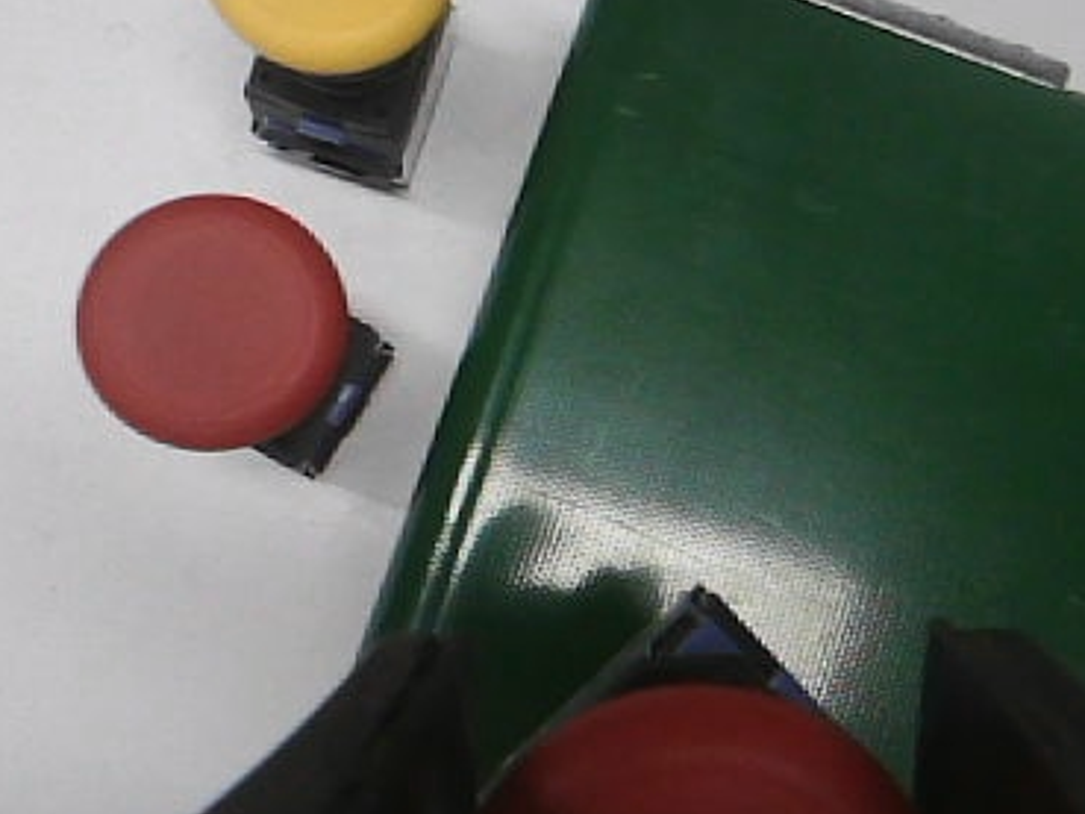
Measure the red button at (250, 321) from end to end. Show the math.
Physical size ≈ 3.8 cm
Edge pixels: (77, 321), (348, 321)
Size in pixels = 348 − 77 = 271 px
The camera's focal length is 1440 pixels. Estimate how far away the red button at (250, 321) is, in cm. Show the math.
Distance from the camera = focal length × physical size ÷ size in pixels = 1440 × 3.8 ÷ 271 = 20.2 cm
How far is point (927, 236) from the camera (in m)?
0.234
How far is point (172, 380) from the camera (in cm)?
21.0
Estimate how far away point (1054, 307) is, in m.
0.236
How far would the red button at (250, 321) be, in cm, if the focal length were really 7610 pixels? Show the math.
Distance from the camera = focal length × physical size ÷ size in pixels = 7610 × 3.8 ÷ 271 = 106.7 cm
